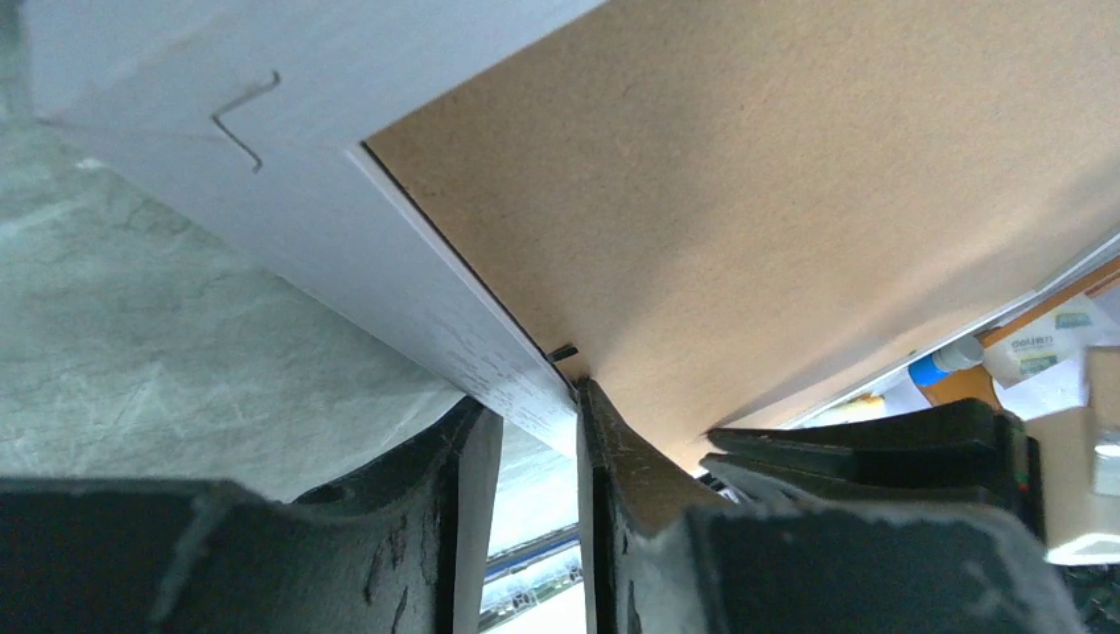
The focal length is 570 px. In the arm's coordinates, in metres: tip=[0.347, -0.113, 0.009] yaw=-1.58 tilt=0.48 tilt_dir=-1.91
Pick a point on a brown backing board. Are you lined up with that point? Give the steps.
Brown backing board: at (748, 188)
Going straight down, the gripper lands at: (535, 387)
Gap right in the picture ≈ 0.039 m
Gap up in the picture ≈ 0.063 m
Picture right, in the arm's axes = (cos(yaw), sin(yaw)) = (cos(-1.58), sin(-1.58)) = (-0.009, -1.000)
Picture up, in the arm's axes = (-sin(yaw), cos(yaw)) = (1.000, -0.009)
Move = gap right · picture right + gap up · picture up = 0.039 · (-0.009, -1.000) + 0.063 · (1.000, -0.009) = (0.063, -0.040) m
New position = tip + move = (0.347, -0.113) + (0.063, -0.040) = (0.410, -0.153) m
Length of the move = √(0.063² + (-0.040)²) = 0.075 m
Lined up (within 0.02 m)? 0.075 ≥ 0.02, so no
